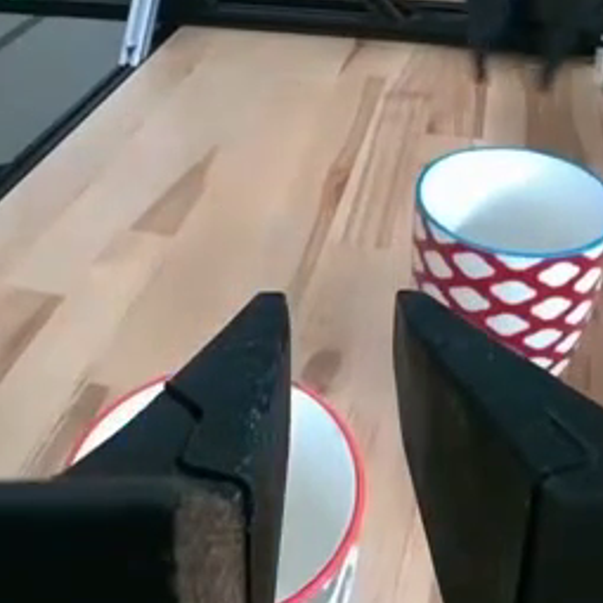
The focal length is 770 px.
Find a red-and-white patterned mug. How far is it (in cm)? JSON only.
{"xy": [521, 214], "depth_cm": 35.0}
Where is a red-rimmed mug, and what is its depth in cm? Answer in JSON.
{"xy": [325, 467], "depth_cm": 21.8}
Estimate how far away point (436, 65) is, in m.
0.703
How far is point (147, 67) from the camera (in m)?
0.716
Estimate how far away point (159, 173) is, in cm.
55.3
